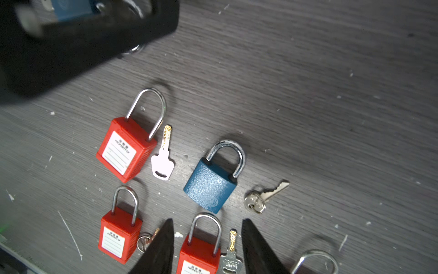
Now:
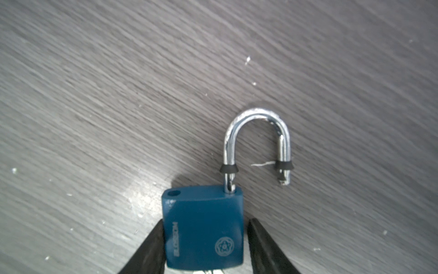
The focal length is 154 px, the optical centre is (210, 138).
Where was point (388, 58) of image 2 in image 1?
out of view
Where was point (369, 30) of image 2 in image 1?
out of view
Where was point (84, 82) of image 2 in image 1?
out of view
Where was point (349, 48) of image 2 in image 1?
out of view
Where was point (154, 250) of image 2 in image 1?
on the gripper
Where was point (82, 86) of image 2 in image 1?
out of view
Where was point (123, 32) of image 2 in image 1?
out of view
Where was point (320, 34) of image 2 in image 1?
out of view
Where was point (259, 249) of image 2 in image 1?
on the gripper
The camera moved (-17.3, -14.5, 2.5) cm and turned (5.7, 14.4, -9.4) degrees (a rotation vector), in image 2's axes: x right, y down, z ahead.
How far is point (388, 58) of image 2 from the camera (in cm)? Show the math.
In image 1: out of view, so can't triangulate
Depth ≈ 8.3 cm
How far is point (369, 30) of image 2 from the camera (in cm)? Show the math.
In image 1: out of view, so can't triangulate
Depth ≈ 8.2 cm
